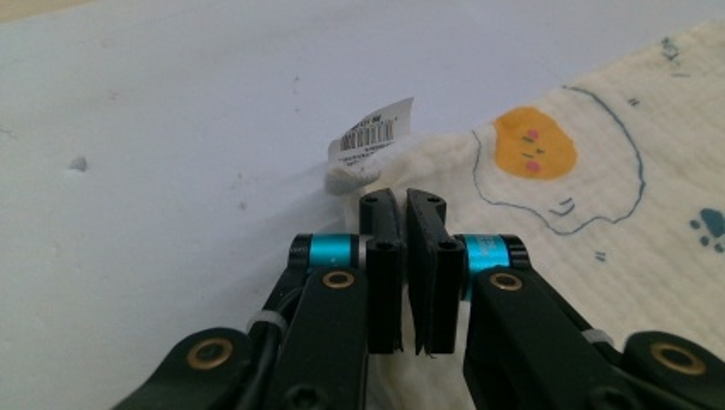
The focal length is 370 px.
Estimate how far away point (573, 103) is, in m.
0.160
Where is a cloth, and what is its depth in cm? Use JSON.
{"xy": [599, 222], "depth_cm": 12.9}
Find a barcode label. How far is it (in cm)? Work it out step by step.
Location: (371, 132)
Opposite edges: (329, 159), (410, 112)
Size in the image = √((410 − 329)² + (159 − 112)²) = 94 px
True size ≈ 3.3 cm
Distance from the camera = focal length × true size / size in the image = 370 × 3.3 / 94 = 13.0 cm
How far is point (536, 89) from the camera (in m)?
0.162
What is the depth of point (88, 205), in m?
0.119
